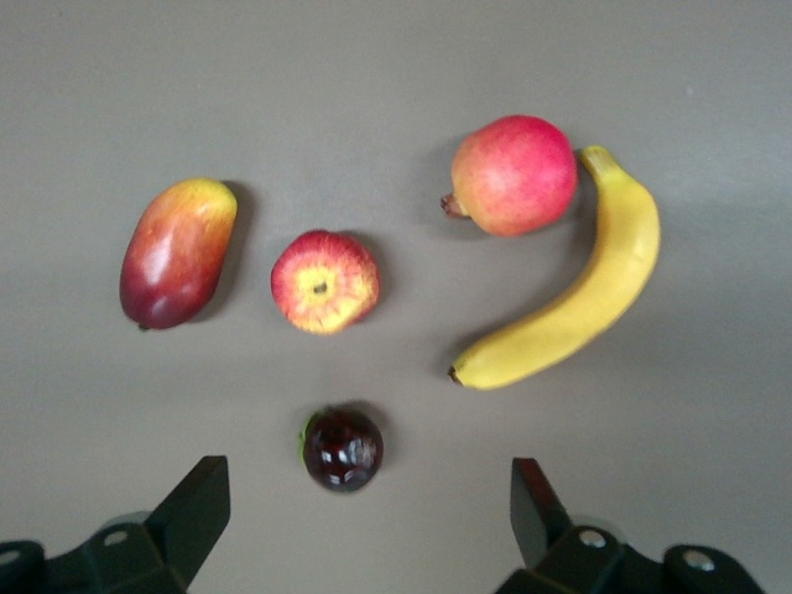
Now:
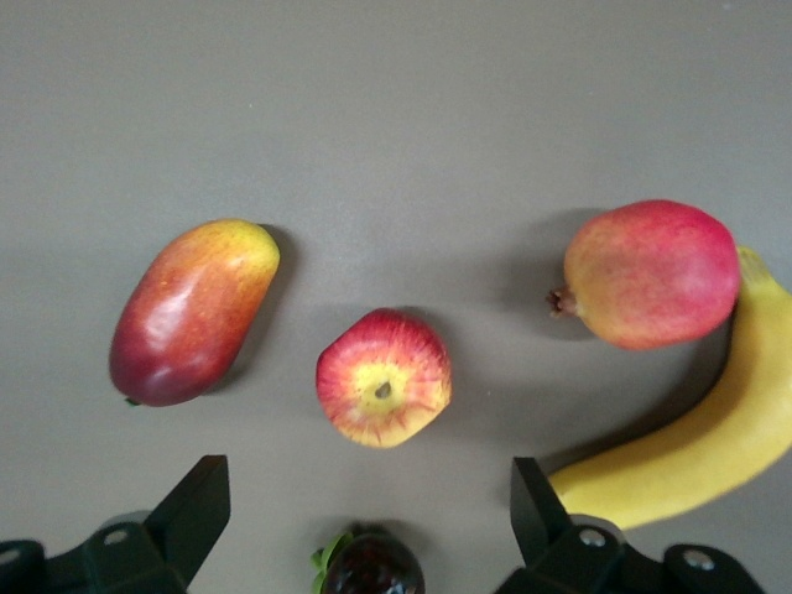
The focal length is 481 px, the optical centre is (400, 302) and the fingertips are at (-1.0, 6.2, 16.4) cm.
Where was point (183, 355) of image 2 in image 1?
[173, 285]
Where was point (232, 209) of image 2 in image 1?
[197, 172]
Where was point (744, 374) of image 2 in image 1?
[600, 245]
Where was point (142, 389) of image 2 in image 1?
[148, 316]
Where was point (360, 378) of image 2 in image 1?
[301, 281]
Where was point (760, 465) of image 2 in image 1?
[616, 312]
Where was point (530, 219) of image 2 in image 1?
[429, 147]
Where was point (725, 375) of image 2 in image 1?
[593, 250]
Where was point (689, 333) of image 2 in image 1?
[537, 213]
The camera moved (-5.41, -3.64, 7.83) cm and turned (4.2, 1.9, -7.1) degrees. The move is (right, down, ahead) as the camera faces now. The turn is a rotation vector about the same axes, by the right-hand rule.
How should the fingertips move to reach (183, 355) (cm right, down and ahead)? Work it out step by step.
Match in image 1: (173, 285)
Lens distortion: small
Corrected for the turn = (173, 285) rotated by (-4.2, -1.9, 7.1) degrees = (155, 291)
Parallax in y = 291 - 355 = -64 px
Pixels from centre = 291 - 302 = -11 px
Depth = (focal length * move down - pixels from centre * move ahead) / parallax = (481 * (-3.64) - (-11) * 7.83) / (-64) = (-1750.84 - (-86.13)) / (-64) = -1664.71 / (-64) = 26.0 cm
Right of the camera = (x - centre x) * depth / focal length = (183 - 400) * 26.0 / 481 = -11.7 cm
Down from the camera = (y - centre y) * depth / focal length = (355 - 302) * 26.0 / 481 = 2.9 cm
Offset = (right, down, depth) - fingertips = (-11.7, 2.9, 26.0) - (-1.0, 6.2, 16.4) = (-10.7, -3.3, 9.6) cm
If I closed now, would that point be between the fingertips? no
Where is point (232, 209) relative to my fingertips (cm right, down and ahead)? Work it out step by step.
Match in image 1: (197, 172)
Lens distortion: small
Corrected for the turn = (197, 172) rotated by (-4.2, -1.9, 7.1) degrees = (198, 183)
Parallax in x = 198 - 232 = -34 px
Pixels from centre = 198 - 400 = -202 px
Depth = (focal length * move right - pixels from centre * move ahead) / parallax = (481 * (-5.41) - (-202) * 7.83) / (-34) = (-2602.21 - (-1581.66)) / (-34) = -1020.55 / (-34) = 30.0 cm
Right of the camera = (x - centre x) * depth / focal length = (232 - 400) * 30.0 / 481 = -10.5 cm
Down from the camera = (y - centre y) * depth / focal length = (209 - 302) * 30.0 / 481 = -5.8 cm
Offset = (right, down, depth) - fingertips = (-10.5, -5.8, 30.0) - (-1.0, 6.2, 16.4) = (-9.5, -12.0, 13.6) cm
If I closed now, would that point be between the fingertips? no
